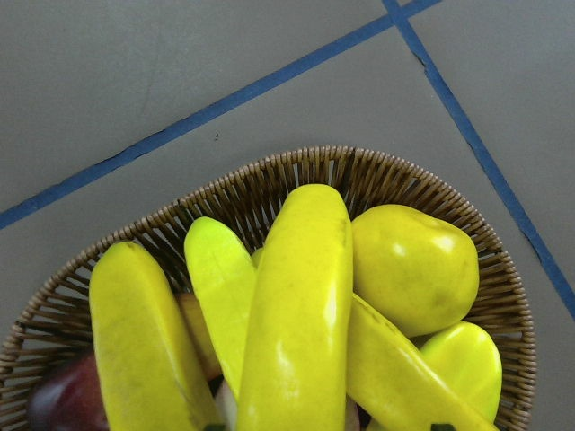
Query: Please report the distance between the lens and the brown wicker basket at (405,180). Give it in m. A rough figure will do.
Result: about 0.25 metres
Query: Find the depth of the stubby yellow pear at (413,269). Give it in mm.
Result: about 204 millimetres
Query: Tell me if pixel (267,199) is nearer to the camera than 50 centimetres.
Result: yes
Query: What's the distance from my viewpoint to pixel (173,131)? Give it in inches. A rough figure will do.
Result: about 11 inches
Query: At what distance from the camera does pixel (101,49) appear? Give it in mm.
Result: about 290 millimetres
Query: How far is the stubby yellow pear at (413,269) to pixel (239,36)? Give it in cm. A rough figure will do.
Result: about 20 centimetres
